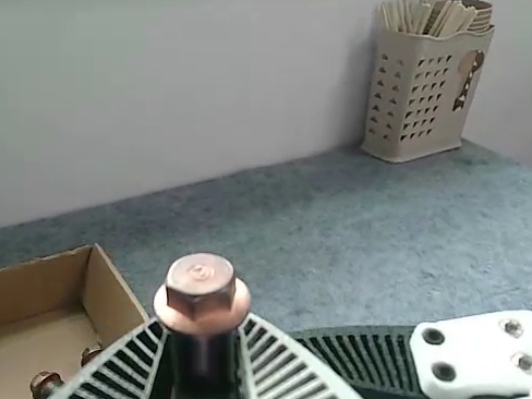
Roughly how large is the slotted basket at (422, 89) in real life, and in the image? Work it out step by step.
Physical size ≈ 15.4 cm
Opposite edges: (416, 157), (435, 37)
Size in the image = √((435 - 416)² + (157 - 37)²) = 121 px
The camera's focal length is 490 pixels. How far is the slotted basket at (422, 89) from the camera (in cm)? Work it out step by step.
Depth = focal length × physical size / size in the image = 490 × 15.4 / 121 = 62.4 cm
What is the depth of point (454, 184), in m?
0.61
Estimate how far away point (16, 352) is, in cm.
35.3
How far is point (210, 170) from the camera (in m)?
0.59
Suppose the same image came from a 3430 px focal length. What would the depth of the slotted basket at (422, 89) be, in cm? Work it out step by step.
Depth = focal length × physical size / size in the image = 3430 × 15.4 / 121 = 436.5 cm
